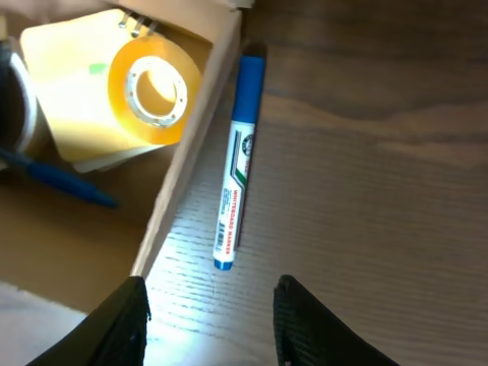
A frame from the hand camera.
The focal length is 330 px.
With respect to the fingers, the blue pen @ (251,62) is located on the right.
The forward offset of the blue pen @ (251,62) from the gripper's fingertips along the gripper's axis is 13 cm.
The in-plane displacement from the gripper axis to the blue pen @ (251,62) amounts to 2 cm right and 5 cm up.
